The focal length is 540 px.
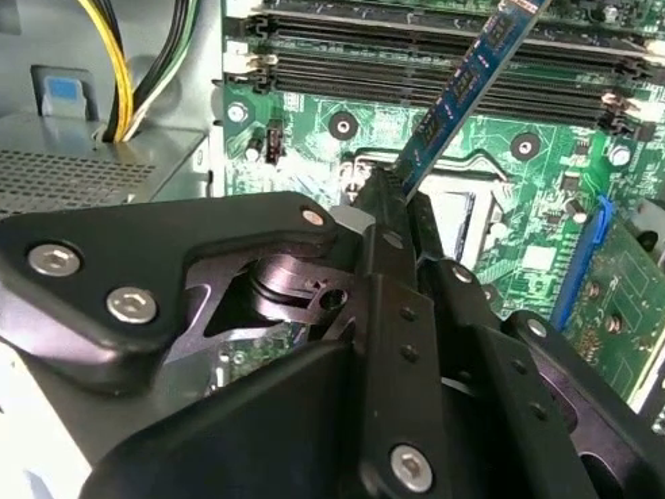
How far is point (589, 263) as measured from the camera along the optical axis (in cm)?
22.6

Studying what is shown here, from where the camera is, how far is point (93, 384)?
7.1cm

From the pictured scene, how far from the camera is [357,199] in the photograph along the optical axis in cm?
15.9

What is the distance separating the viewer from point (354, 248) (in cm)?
12.6

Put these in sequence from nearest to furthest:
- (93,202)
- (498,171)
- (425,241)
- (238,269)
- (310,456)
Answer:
(310,456) < (238,269) < (425,241) < (93,202) < (498,171)

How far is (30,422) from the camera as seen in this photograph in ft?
0.24

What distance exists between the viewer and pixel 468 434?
3.33 inches

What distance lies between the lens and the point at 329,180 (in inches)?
9.14

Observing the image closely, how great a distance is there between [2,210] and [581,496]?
17.1 centimetres

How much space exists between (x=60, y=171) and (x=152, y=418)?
0.15 meters

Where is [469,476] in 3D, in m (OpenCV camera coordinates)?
(0.020, 0.033, 0.077)

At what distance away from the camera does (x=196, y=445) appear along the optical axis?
0.06 meters

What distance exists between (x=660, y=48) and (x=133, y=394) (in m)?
0.19

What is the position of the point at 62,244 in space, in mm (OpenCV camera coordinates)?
(-38, -1, 77)

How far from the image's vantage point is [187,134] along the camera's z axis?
233mm

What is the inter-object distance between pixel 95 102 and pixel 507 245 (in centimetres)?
19.3

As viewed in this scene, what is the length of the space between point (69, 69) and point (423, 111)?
150mm

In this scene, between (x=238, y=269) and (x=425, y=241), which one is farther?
(x=425, y=241)

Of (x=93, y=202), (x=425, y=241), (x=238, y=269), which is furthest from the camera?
(x=93, y=202)

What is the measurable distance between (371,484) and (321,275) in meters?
0.06

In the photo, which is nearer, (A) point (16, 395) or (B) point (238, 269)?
(A) point (16, 395)

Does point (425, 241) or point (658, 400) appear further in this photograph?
point (658, 400)

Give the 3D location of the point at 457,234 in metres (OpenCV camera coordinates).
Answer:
(0.055, -0.007, 0.235)
